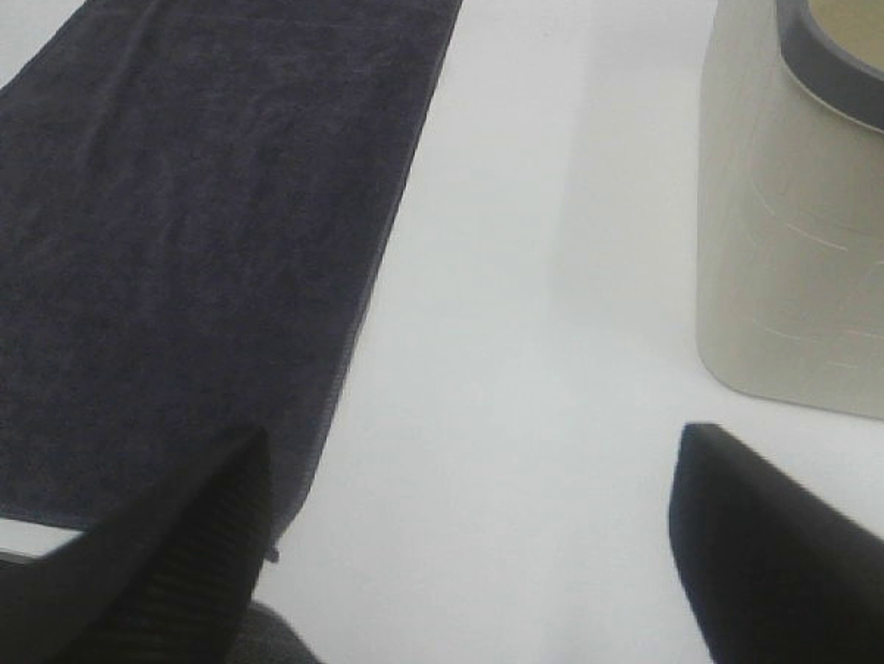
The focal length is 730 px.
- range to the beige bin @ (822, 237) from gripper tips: 0.24 m
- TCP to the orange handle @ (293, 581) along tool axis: Not in view
